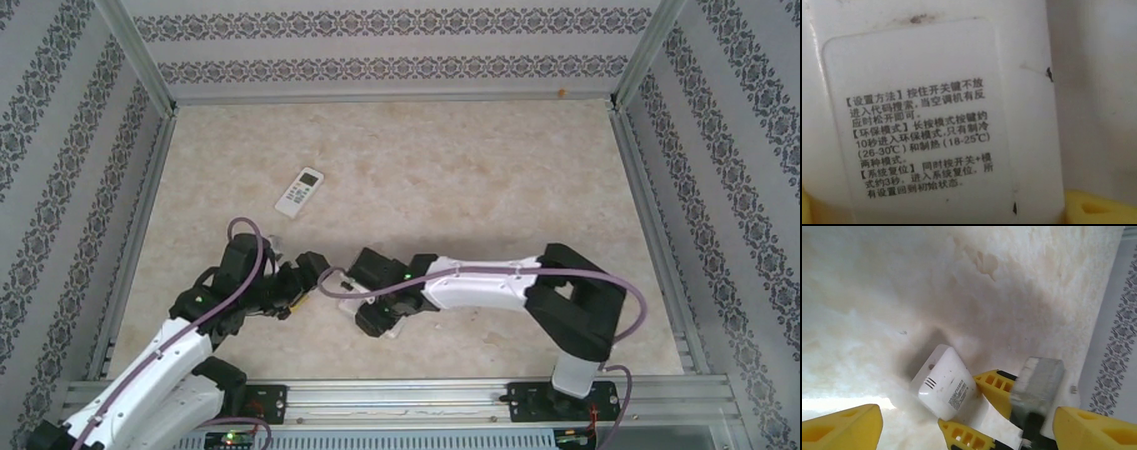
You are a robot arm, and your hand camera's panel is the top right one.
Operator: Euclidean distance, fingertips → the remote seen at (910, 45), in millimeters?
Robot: The fingertips are 43 mm from the remote seen at (910, 45).
